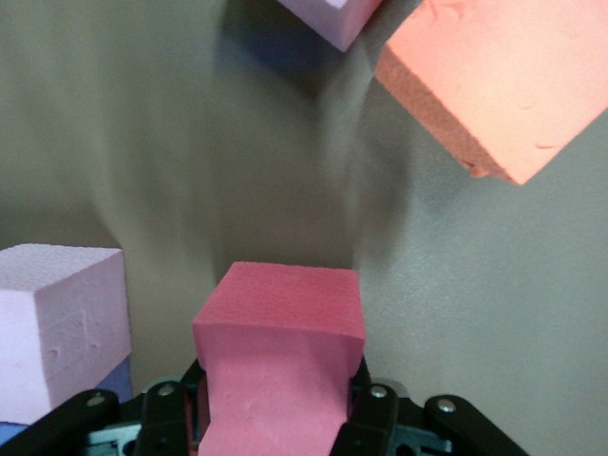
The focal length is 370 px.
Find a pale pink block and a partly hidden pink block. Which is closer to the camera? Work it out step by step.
Pale pink block: pixel (64, 322), depth: about 15.8 cm
Partly hidden pink block: pixel (279, 330), depth: about 11.9 cm
Compare the depths: 11.9 < 15.8
Answer: partly hidden pink block
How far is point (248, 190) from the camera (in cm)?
18.1
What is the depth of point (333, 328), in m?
0.120
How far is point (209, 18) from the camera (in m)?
0.163
